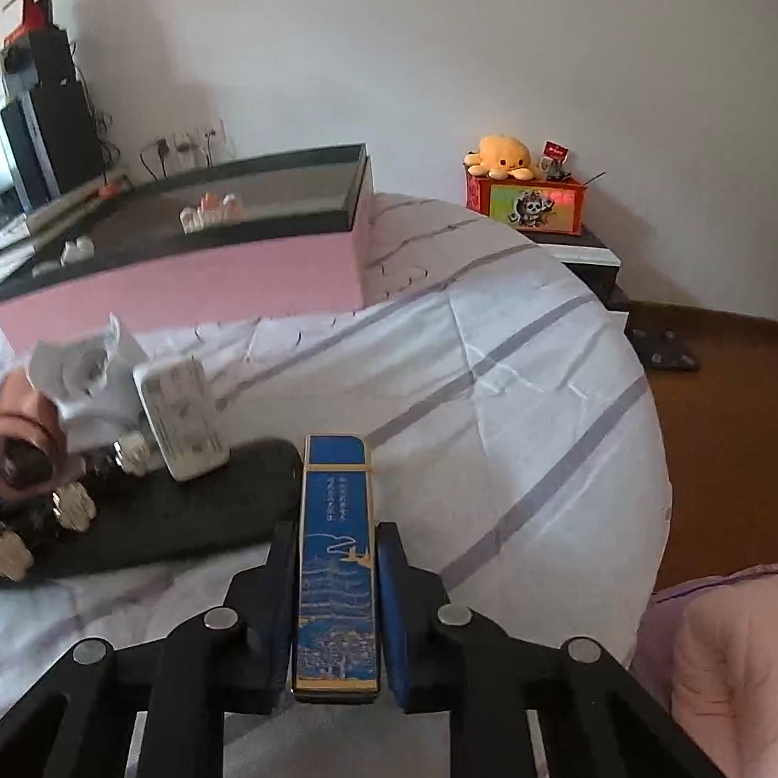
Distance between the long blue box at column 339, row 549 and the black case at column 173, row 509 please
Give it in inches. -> About 2.7 in.
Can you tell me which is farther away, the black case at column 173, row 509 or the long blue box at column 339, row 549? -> The black case.
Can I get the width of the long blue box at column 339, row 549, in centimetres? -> About 1.8 cm.
